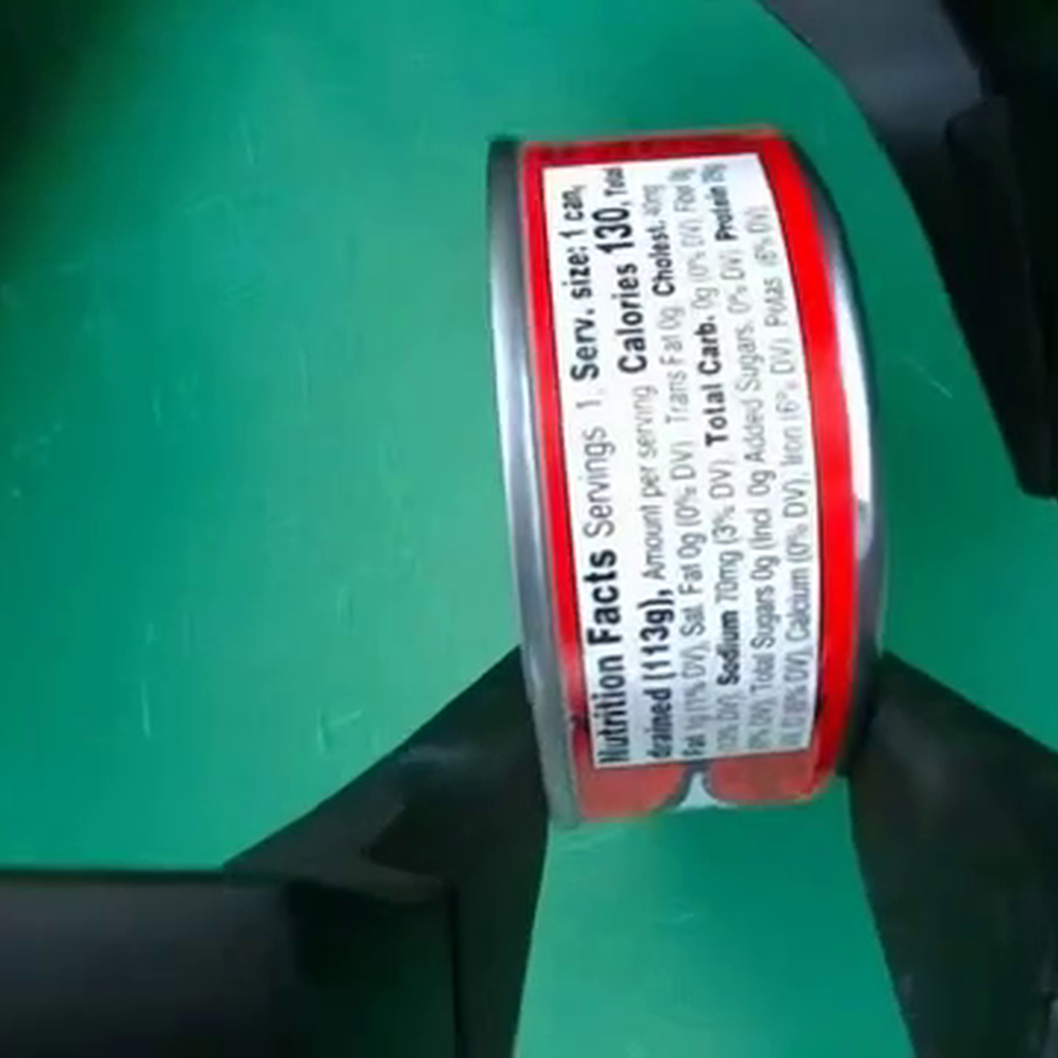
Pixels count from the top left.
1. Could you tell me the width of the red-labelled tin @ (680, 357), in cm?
3.3 cm
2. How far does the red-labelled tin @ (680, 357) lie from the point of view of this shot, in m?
0.086 m
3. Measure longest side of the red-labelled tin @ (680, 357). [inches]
2.7 in
